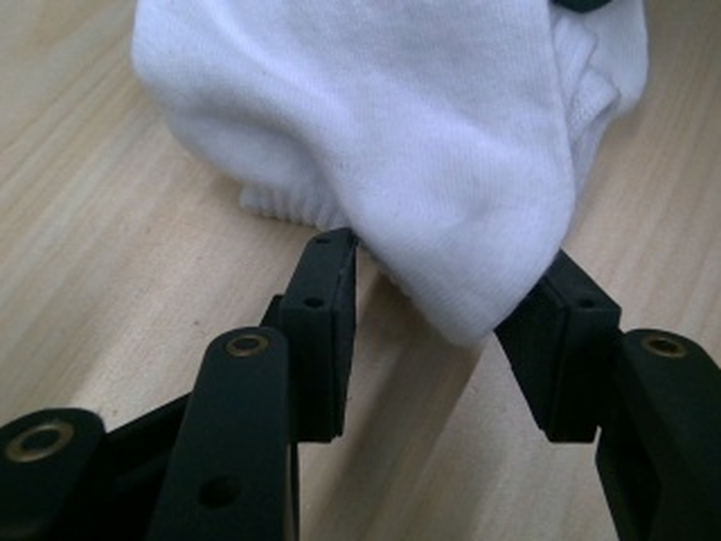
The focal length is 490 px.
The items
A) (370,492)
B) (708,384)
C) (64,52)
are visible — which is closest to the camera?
(708,384)

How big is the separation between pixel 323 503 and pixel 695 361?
0.080 m

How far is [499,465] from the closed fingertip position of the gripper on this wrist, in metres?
0.045

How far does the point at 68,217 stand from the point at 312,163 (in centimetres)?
7.0

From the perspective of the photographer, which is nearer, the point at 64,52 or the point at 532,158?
the point at 532,158

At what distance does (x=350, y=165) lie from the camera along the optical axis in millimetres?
84

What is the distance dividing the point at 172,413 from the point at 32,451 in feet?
0.050

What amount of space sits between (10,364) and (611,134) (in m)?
0.163

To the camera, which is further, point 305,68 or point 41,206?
point 41,206

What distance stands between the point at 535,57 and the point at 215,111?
5.6 centimetres

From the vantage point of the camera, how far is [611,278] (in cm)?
12.3

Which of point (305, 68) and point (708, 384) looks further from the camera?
point (305, 68)

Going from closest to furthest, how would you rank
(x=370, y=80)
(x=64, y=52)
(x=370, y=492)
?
(x=370, y=80) < (x=370, y=492) < (x=64, y=52)

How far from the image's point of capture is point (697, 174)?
0.132 m

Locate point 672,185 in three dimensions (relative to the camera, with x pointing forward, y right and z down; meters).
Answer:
(0.131, 0.088, -0.024)

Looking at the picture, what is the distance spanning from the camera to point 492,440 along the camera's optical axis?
0.368 ft

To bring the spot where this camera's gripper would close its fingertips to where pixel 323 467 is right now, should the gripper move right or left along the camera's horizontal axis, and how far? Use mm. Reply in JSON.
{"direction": "left", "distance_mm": 26}

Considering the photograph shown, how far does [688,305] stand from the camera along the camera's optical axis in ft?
0.401

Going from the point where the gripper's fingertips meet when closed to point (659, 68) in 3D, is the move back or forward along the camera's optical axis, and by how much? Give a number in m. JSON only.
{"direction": "forward", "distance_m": 0.031}

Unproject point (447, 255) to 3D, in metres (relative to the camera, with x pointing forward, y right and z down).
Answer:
(0.080, 0.014, -0.002)

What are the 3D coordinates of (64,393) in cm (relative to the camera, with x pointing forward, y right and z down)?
(11.3, -6.5, 2.7)

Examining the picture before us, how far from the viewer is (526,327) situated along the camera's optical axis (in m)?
0.081

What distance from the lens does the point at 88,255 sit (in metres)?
0.121

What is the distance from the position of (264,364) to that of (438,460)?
64 mm

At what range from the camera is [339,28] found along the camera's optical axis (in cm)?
8.2

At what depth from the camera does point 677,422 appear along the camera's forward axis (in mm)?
52

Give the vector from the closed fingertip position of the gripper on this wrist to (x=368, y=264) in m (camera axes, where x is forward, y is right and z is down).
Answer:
(0.011, -0.015, -0.003)
